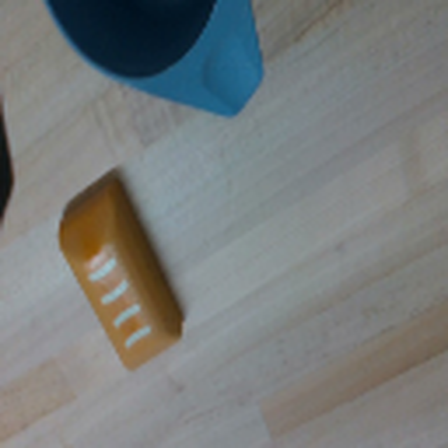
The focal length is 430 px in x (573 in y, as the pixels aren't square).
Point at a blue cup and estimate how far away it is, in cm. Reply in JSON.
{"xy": [204, 54], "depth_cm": 17.1}
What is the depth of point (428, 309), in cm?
32.4
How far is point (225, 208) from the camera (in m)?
0.30
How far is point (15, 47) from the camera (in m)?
0.26
